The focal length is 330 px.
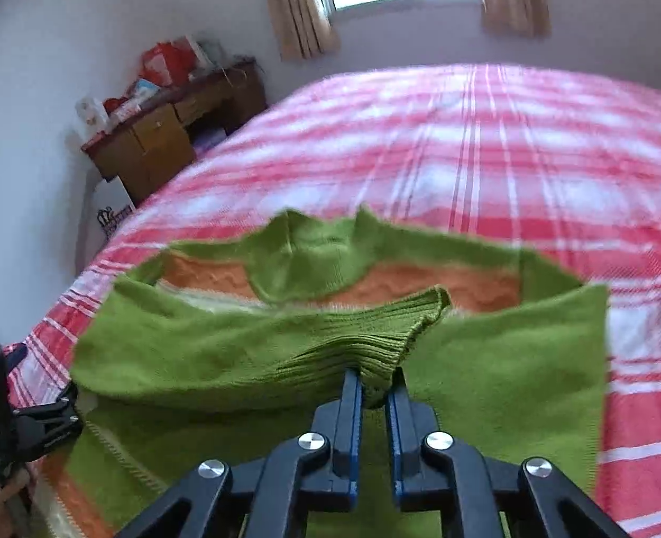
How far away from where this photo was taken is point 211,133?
1795 mm

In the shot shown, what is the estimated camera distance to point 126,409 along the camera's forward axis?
18.7 cm

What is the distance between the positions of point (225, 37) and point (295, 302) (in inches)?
94.53

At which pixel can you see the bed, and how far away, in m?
(551,182), 0.266 m

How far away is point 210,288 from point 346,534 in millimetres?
226

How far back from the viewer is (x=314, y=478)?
0.211 ft

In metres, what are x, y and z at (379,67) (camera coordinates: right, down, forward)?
(0.256, -1.210, 1.664)

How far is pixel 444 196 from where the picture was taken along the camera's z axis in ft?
0.94

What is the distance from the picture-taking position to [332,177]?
0.38 metres

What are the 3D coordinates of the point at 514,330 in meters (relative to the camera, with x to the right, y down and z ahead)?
(0.100, 0.033, 0.156)

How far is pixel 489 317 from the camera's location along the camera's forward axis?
0.17m

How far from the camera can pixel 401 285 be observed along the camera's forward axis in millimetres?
214

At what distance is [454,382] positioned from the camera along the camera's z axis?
0.480 feet

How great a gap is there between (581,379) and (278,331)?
178 mm

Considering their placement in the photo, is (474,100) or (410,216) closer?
(410,216)

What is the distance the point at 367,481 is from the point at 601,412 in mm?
119

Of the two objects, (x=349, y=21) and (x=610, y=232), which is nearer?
(x=610, y=232)
